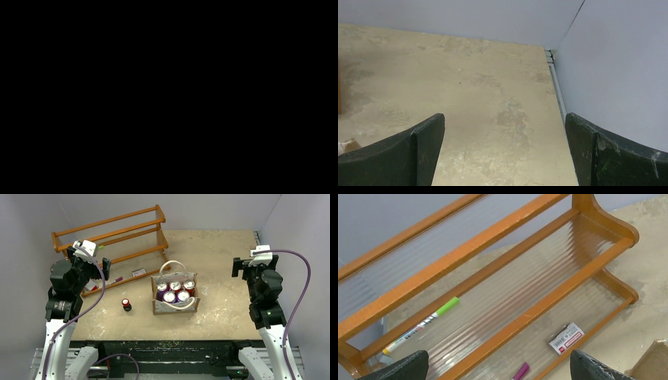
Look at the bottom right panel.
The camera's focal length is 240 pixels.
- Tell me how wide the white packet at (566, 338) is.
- That'd be about 3.4 cm.
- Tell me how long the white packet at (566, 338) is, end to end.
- Estimated 7.0 cm.
